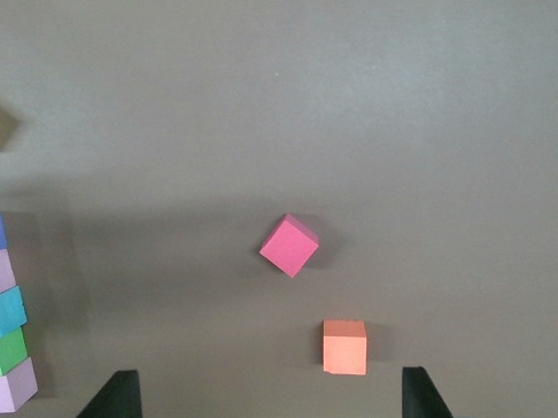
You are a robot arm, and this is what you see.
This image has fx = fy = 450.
In this picture, how far from the camera is the surface at (90, 113), in centimetres? Number only.
66.7
How far does the camera sit from the surface at (327, 154), in centimetres? Number only.
64.6
Can you tell how far the surface at (227, 60) is from the camera, in centimetres? Number only.
63.7
How far off is the surface at (324, 285) from whoever took this picture, in centimetres? Number only.
67.9
the camera and the surface at (68, 388) less than 40 cm apart? Reply YES or NO.
NO
What's the range from the camera to the surface at (465, 278), in centimetres? Number only.
65.9
the depth at the surface at (409, 250), in centimetres? Number only.
65.9
I need the actual distance from the surface at (465, 278) to the surface at (227, 60), not the on-screen one. (in centimetres) Number only.
47.7
